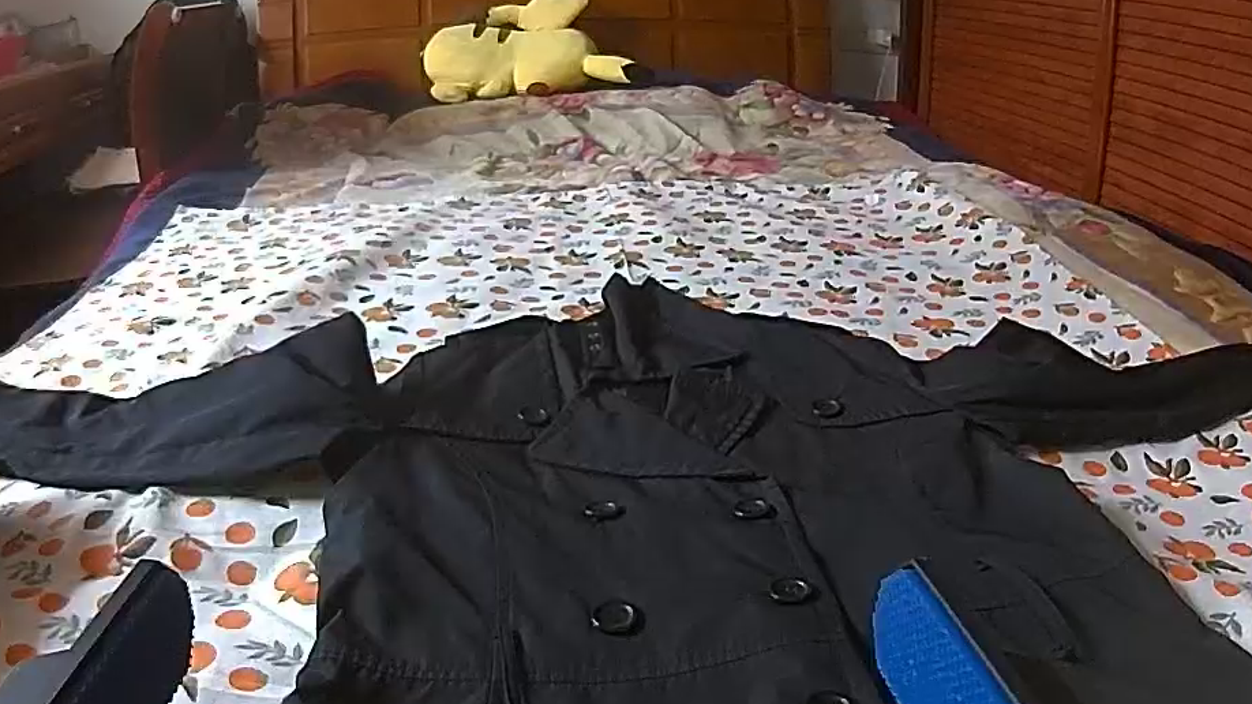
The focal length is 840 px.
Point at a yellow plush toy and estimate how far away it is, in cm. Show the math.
Position in the image: (527, 45)
Edges: (421, 57), (583, 33)
Size in the image = √((583 − 421)² + (57 − 33)²) = 164 px
Actual size ≈ 38.3 cm
Distance from the camera = focal length × actual size ÷ size in the image = 840 × 38.3 ÷ 164 = 196.2 cm
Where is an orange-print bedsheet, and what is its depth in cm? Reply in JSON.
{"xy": [914, 255], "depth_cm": 98.0}
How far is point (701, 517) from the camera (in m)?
0.50
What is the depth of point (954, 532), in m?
0.45
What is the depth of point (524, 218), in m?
1.18
